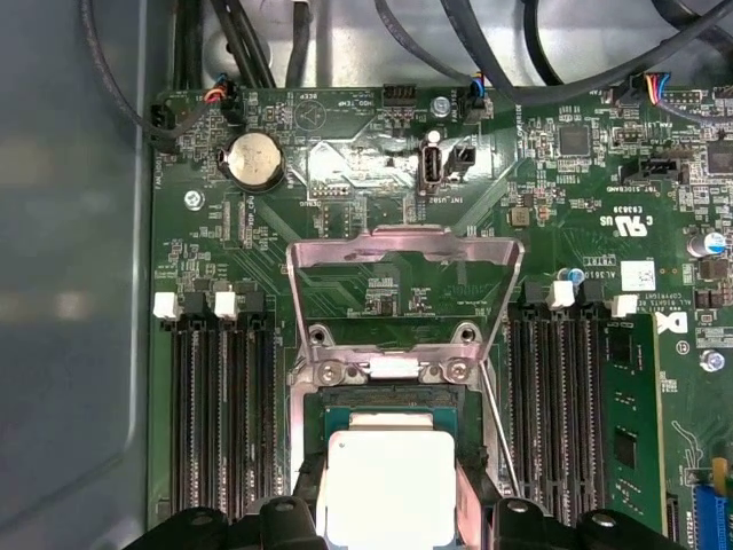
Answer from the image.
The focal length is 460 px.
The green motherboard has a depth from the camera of 0.174m.
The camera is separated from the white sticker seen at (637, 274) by 0.172m.
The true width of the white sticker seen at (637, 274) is 0.013m.
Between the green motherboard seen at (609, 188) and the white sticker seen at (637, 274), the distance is 0.035m.
